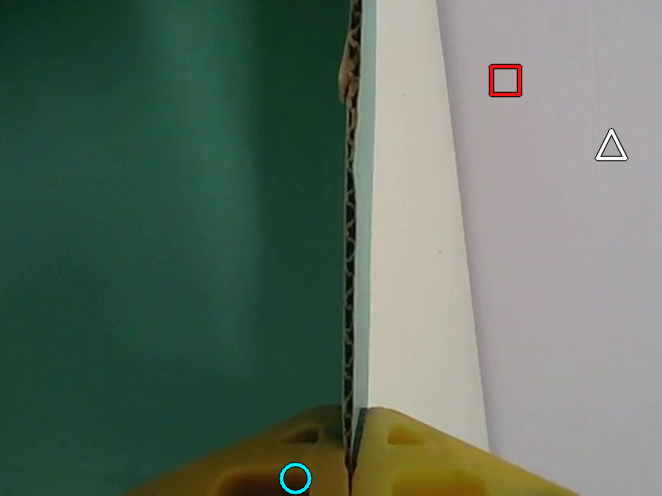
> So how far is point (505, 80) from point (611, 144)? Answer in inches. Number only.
4.0
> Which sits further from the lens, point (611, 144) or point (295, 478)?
point (611, 144)
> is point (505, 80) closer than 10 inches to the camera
no
